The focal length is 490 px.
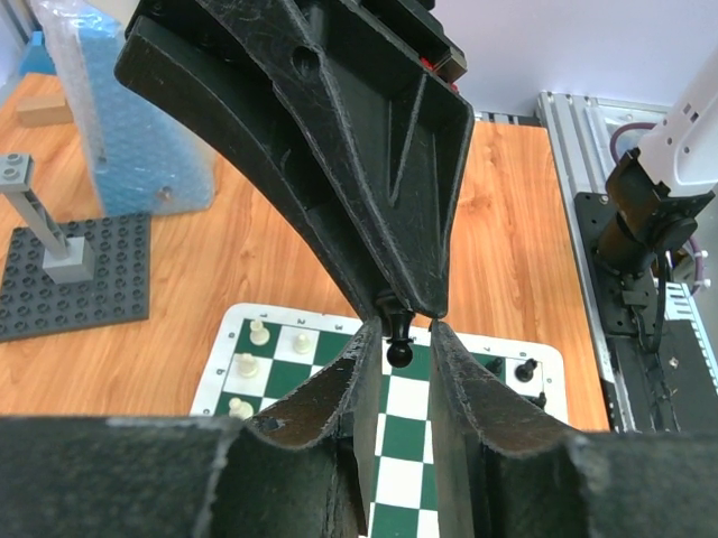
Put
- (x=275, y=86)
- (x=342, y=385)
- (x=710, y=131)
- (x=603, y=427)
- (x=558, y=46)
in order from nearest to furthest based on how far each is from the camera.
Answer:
1. (x=342, y=385)
2. (x=275, y=86)
3. (x=710, y=131)
4. (x=603, y=427)
5. (x=558, y=46)

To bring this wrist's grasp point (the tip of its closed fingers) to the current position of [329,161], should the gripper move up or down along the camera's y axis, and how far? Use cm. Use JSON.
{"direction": "up", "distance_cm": 5.0}

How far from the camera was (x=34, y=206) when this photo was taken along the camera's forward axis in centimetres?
42.5

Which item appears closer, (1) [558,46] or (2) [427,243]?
(2) [427,243]

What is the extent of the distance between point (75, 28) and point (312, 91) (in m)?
0.362

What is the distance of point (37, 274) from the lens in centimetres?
49.7

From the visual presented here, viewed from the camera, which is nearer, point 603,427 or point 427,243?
point 427,243

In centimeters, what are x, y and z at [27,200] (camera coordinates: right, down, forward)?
(-26.1, -5.5, 41.2)

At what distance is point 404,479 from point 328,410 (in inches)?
14.17

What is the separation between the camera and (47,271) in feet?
1.548

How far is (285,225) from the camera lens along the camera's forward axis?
55.3 centimetres

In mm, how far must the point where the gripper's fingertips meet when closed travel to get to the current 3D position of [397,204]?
39

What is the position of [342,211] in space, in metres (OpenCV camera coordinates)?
(-0.005, -0.019, 0.162)

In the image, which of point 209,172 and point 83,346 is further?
point 209,172

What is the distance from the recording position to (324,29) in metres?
0.144

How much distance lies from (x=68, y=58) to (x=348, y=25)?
1.198ft

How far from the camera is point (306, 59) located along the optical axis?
5.38 inches

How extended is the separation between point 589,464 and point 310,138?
12.7 centimetres

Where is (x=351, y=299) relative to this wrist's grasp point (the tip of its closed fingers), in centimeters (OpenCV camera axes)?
(-1.7, -0.9, 1.0)

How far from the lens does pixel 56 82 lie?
2.204 ft

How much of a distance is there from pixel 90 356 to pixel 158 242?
13.4 cm

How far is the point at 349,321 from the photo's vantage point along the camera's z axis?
0.487 m

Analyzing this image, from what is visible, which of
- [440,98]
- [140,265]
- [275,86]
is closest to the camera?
[275,86]

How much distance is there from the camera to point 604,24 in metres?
0.625

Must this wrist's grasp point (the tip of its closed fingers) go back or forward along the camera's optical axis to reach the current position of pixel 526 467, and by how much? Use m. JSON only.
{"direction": "back", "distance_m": 0.108}

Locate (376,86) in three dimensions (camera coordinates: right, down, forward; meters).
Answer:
(0.006, -0.061, 0.163)

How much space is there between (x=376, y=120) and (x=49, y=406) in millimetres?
417
